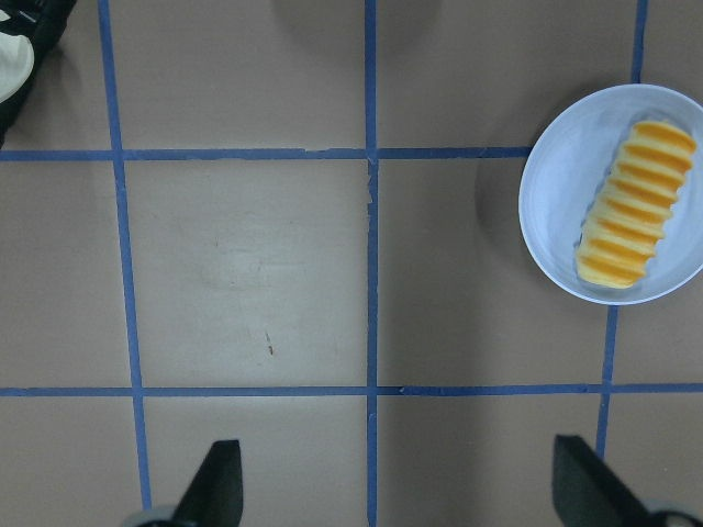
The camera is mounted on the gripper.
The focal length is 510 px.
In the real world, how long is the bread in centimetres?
15.0 centimeters

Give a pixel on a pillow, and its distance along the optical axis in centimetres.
no pillow in this image

